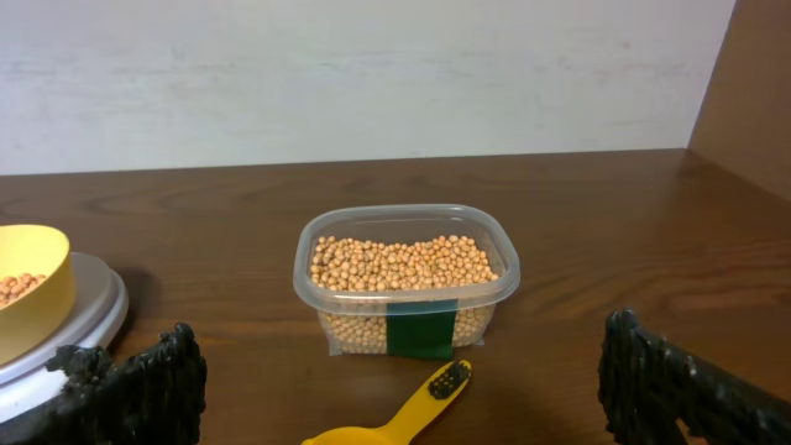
The side of the gripper that the yellow scoop at column 446, row 383 is on is the right.
For the fingers to line up with the pale yellow bowl at column 33, row 245, the hand should shift 276 millimeters to the left.
Only counting the approach direction, the yellow scoop at column 446, row 383 is forward of the fingertip plane by 127 millimeters.
Along where the gripper points, the separation between its tips and the pale yellow bowl at column 33, row 245 is 195 millimeters.
